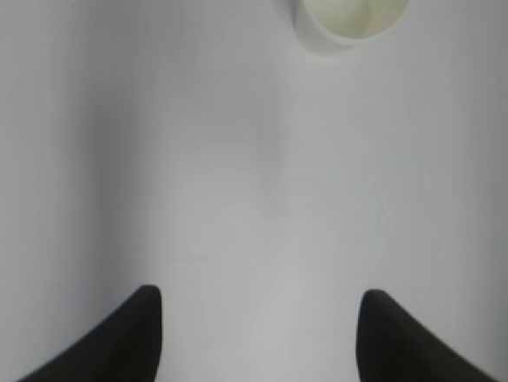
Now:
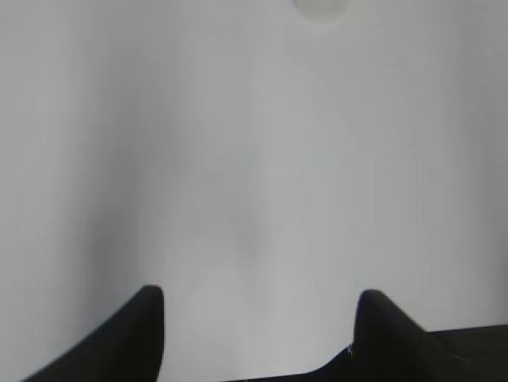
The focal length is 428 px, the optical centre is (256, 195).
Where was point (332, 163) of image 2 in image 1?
[327, 229]
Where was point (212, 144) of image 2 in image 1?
[190, 209]
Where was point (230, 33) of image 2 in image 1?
[210, 70]
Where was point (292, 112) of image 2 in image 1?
[283, 169]
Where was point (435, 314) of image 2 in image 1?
out of view
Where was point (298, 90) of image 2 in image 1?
[291, 142]
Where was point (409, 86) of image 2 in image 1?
[423, 136]
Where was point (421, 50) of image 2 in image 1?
[441, 89]
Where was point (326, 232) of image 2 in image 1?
[317, 308]
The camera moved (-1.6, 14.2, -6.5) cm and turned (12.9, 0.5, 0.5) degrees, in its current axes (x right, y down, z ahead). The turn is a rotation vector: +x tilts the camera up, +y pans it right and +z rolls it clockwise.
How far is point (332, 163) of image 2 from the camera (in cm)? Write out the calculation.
Same point in image 1: (327, 229)
Lens distortion: small
Corrected for the turn = (327, 229) rotated by (-12.9, -0.5, -0.5) degrees = (327, 329)
Shift in y = 329 − 163 = 166 px
Pixels from centre = 329 − 195 = 134 px
Depth = (focal length × move down − pixels from centre × move ahead) / shift = (428 × 14.2 − 134 × (-6.5)) / 166 = (6077.6 − (-871)) / 166 = 6948.6 / 166 = 41.9 cm
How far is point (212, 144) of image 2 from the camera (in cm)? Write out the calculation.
Same point in image 1: (190, 209)
Lens distortion: small
Corrected for the turn = (190, 209) rotated by (-12.9, -0.5, -0.5) degrees = (184, 309)
Shift in y = 309 − 144 = 165 px
Pixels from centre = 309 − 195 = 114 px
Depth = (focal length × move down − pixels from centre × move ahead) / shift = (428 × 14.2 − 114 × (-6.5)) / 165 = (6077.6 − (-741)) / 165 = 6818.6 / 165 = 41.3 cm
